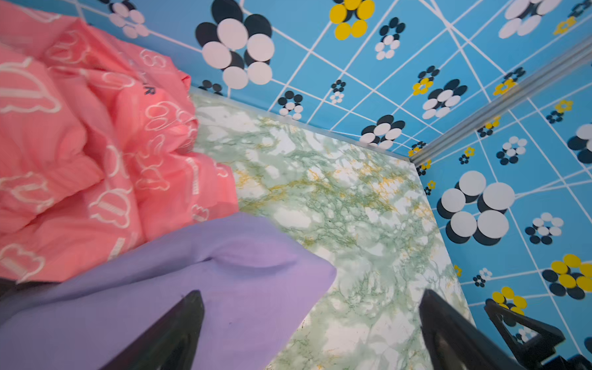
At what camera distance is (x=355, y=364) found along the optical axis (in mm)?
401

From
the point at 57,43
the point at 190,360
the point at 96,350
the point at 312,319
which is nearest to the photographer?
the point at 190,360

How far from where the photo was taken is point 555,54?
0.508 metres

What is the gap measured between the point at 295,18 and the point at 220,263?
1.388ft

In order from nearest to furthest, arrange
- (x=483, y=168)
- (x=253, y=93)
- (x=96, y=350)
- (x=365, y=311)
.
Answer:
(x=96, y=350) < (x=365, y=311) < (x=253, y=93) < (x=483, y=168)

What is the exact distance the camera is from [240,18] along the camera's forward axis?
40.8 cm

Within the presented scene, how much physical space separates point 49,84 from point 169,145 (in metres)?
0.089

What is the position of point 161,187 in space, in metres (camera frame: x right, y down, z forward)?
(-0.140, 0.002, 0.242)

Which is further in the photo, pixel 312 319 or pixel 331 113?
pixel 331 113

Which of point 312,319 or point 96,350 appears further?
point 312,319

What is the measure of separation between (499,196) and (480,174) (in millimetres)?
81

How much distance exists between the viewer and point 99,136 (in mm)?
199

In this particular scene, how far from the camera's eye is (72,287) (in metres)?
0.190

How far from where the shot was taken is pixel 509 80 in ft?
1.880

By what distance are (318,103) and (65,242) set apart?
1.753 feet

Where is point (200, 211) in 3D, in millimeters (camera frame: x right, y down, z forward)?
(-100, 26, 245)

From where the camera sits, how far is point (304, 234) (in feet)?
1.526

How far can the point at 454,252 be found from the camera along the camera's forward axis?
0.717m

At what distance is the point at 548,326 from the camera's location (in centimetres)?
27.3

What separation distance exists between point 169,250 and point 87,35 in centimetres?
23.3

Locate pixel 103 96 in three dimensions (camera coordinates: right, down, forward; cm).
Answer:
(-19.7, -8.6, 23.8)

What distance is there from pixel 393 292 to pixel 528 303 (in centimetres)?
38.9

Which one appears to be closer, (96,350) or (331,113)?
(96,350)
